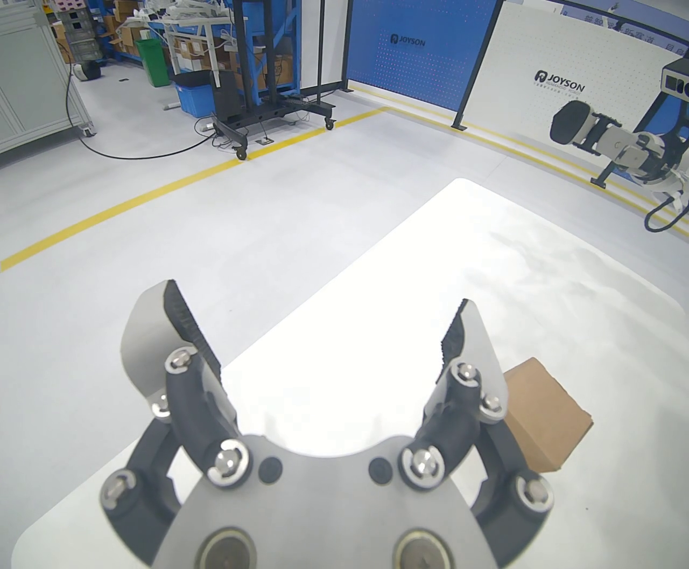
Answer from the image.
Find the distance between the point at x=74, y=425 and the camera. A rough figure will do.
76 centimeters
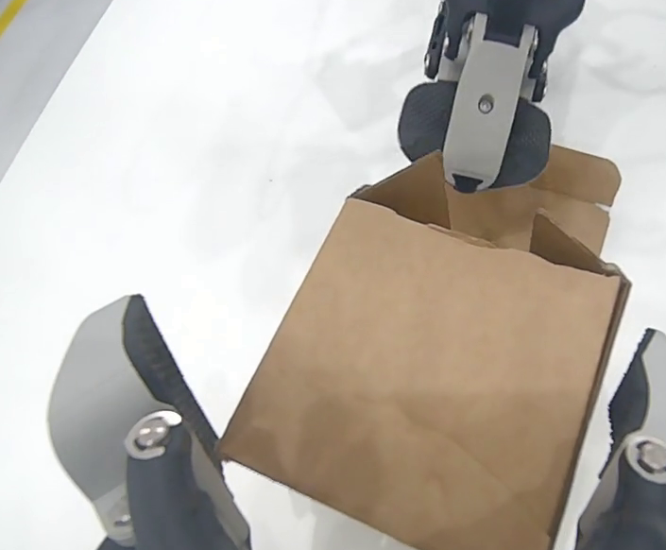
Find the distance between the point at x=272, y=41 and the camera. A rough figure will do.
32 centimeters
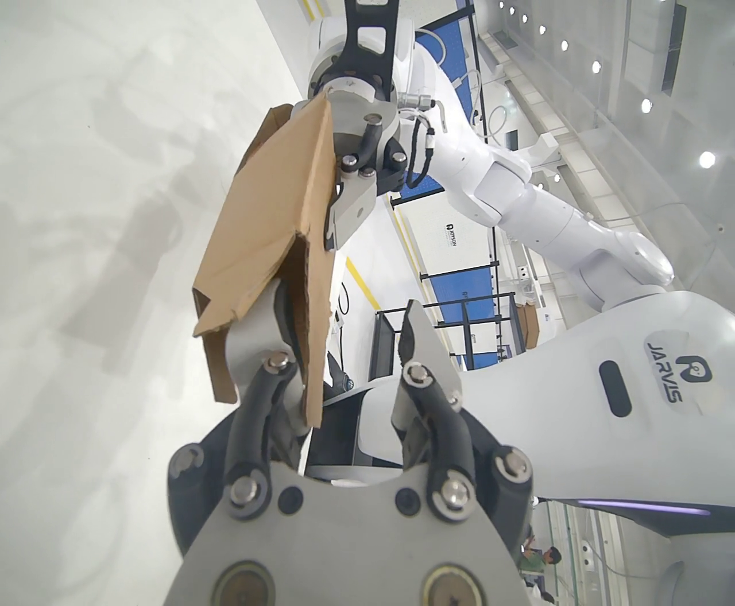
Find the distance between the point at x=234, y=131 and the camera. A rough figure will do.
34 centimeters
